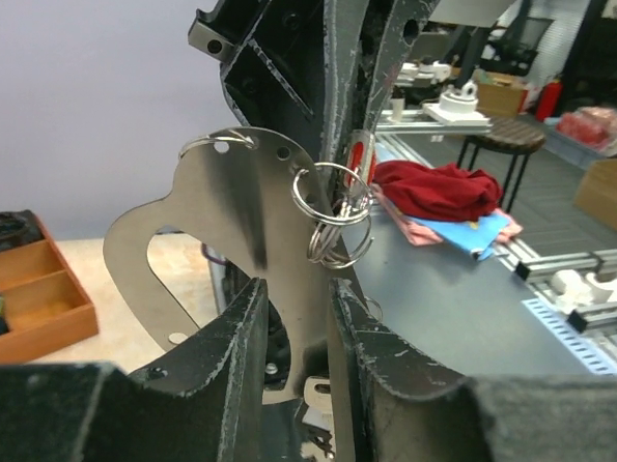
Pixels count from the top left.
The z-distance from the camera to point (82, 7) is 61.2 cm.
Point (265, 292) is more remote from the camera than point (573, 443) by 11.3 cm.
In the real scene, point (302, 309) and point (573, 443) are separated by 12.7 cm, point to point.
